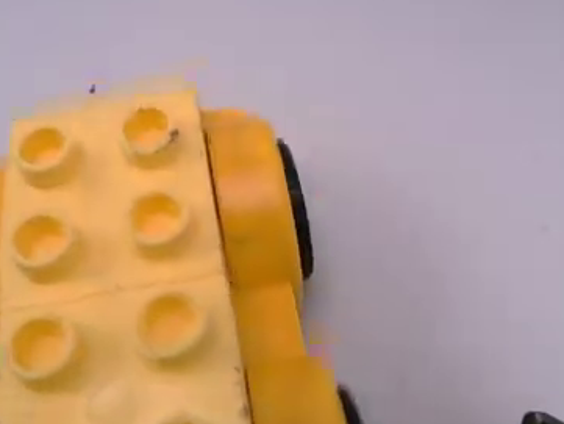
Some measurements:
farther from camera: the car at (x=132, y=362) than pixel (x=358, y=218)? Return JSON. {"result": false}
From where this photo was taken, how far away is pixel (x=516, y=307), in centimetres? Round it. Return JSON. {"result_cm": 12}
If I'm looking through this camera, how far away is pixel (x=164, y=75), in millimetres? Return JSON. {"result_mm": 158}
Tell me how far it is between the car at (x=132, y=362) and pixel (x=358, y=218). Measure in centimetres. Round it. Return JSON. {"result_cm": 7}
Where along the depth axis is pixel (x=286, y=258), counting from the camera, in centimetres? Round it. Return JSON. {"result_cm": 10}
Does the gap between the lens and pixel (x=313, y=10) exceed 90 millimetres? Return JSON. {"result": true}
